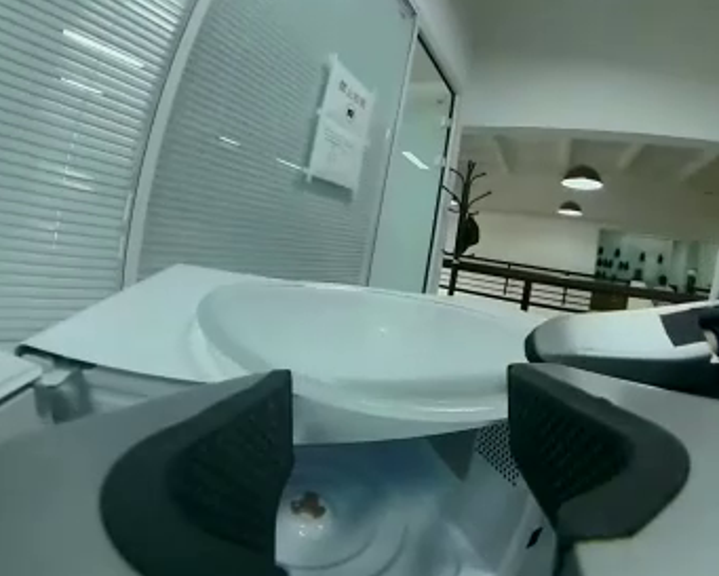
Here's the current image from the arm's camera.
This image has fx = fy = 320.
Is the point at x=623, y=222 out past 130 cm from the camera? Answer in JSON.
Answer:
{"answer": true}
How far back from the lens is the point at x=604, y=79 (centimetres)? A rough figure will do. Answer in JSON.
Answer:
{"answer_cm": 154}
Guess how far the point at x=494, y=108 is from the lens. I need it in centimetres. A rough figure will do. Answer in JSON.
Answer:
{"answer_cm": 200}
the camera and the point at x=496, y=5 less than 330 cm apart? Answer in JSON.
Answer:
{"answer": true}
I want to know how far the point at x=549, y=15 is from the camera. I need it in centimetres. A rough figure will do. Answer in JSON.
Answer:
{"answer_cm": 165}
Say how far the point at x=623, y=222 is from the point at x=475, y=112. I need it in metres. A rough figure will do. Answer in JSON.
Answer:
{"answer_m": 2.94}
